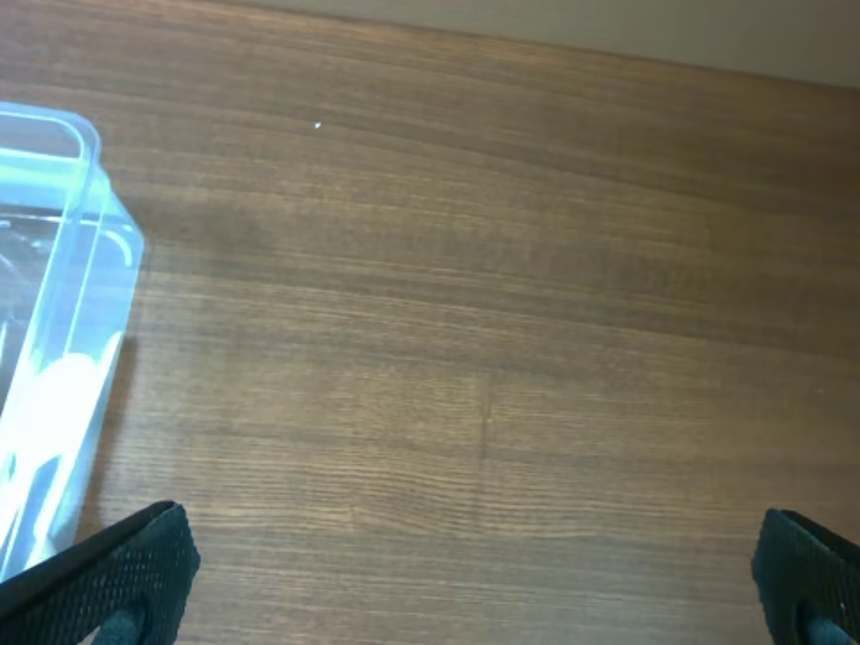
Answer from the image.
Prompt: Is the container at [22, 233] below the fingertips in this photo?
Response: no

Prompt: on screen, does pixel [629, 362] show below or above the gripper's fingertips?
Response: above

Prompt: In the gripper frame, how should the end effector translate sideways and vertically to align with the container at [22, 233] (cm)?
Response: left 28.6 cm; down 2.9 cm

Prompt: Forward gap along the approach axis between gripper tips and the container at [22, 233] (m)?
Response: 0.279 m

